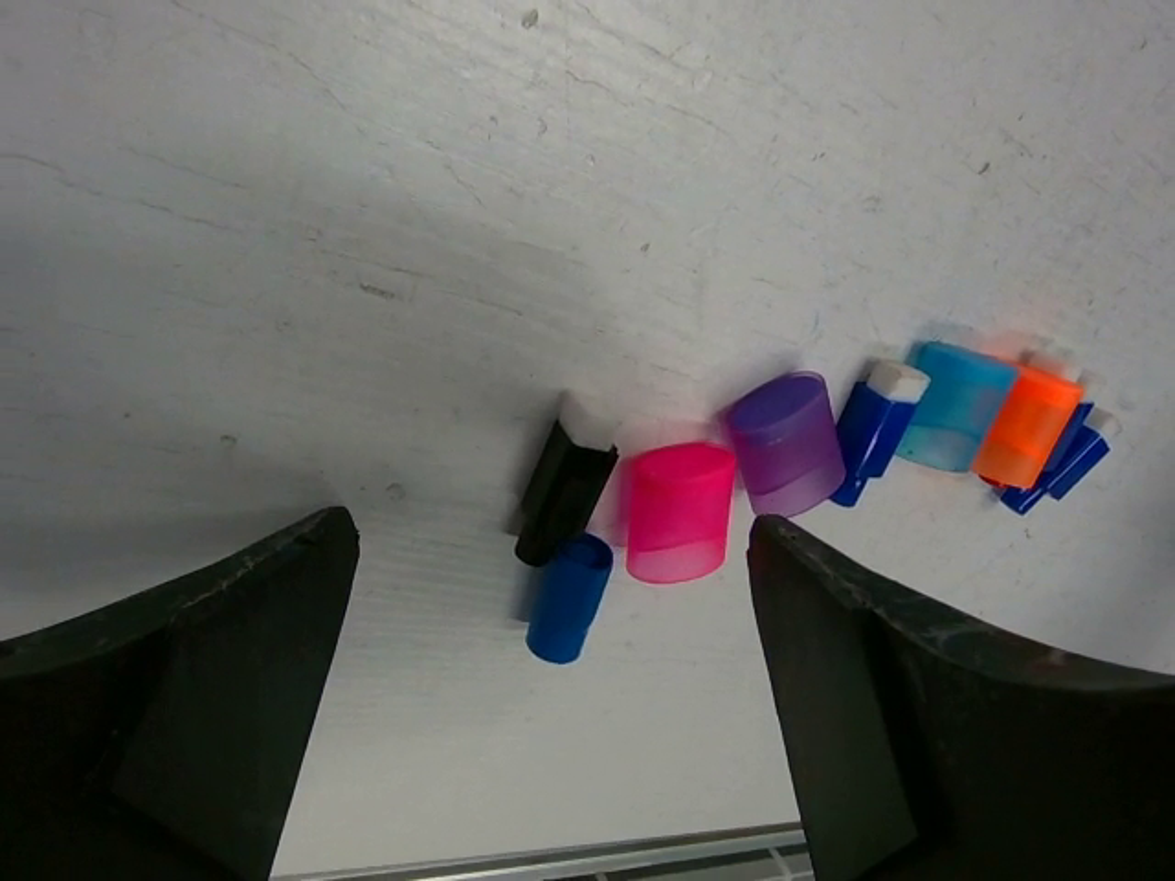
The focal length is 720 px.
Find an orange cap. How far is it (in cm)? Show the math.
Position in the image: (1029, 423)
Edge pixels: (1001, 487), (1053, 374)
Size in pixels = sqrt((1053 - 1001)^2 + (487 - 374)^2) = 124 px
True size: about 3.4 cm
Distance from the camera = focal length * true size / size in pixels = 720 * 3.4 / 124 = 19.7 cm
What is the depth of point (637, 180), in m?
0.139
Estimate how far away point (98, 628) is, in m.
0.086
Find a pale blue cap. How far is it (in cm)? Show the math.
Position in the image: (955, 406)
Edge pixels: (928, 468), (968, 349)
Size in pixels = sqrt((968 - 928)^2 + (468 - 349)^2) = 126 px
True size: about 3.3 cm
Distance from the camera = focal length * true size / size in pixels = 720 * 3.3 / 126 = 18.9 cm
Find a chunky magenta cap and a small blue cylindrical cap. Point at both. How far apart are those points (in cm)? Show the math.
Chunky magenta cap: at (678, 512), depth: about 16.9 cm
Small blue cylindrical cap: at (566, 595), depth: about 17.1 cm
Gap in the image plane: about 3.3 cm
Depth gap = 17.1 - 16.9 = 0.2 cm
Distance = sqrt(gap in the image plane^2 + depth gap^2) = sqrt(3.3^2 + 0.2^2) = 3.3 cm
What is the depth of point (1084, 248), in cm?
19.4
